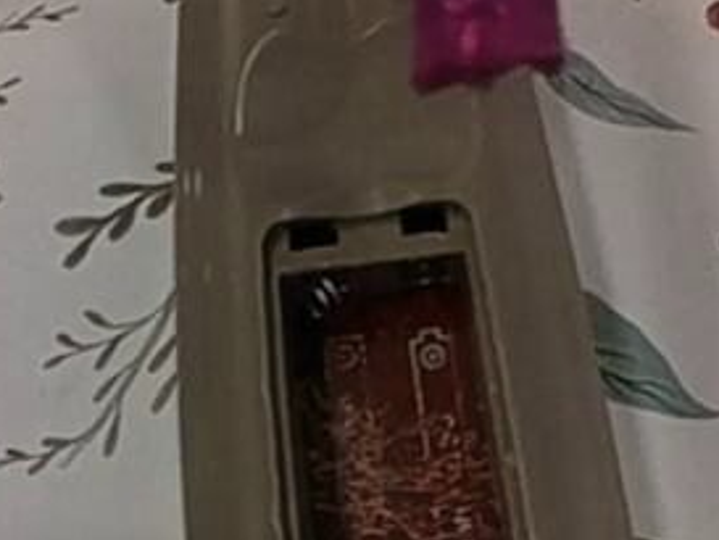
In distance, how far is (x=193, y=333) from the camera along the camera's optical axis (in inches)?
4.10

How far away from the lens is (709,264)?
128mm

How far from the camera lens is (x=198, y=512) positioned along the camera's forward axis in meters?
0.095

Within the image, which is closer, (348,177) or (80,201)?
(348,177)

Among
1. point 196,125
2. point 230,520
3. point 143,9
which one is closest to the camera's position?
point 230,520

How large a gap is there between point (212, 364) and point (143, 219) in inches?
1.39

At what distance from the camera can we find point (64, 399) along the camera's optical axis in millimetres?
115

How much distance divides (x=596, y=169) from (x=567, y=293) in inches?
1.53

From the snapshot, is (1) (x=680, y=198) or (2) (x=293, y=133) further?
(1) (x=680, y=198)

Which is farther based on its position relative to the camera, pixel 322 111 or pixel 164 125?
pixel 164 125

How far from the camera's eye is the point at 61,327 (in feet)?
0.393

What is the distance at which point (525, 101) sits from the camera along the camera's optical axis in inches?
4.54

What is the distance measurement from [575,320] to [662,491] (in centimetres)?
3.1

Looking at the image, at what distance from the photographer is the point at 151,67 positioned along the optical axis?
5.49 inches

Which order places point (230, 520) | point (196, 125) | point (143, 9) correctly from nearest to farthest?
point (230, 520)
point (196, 125)
point (143, 9)

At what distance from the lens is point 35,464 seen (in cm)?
11.1

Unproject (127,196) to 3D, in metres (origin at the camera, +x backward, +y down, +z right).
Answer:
(-0.129, -0.011, -0.034)

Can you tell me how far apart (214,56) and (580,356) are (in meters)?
0.061

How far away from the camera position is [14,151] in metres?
0.132

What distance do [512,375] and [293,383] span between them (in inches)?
0.97

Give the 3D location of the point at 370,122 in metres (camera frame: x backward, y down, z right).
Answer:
(-0.110, -0.018, 0.001)

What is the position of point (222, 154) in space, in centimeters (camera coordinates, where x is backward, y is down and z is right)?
(-11.1, -1.4, -1.7)
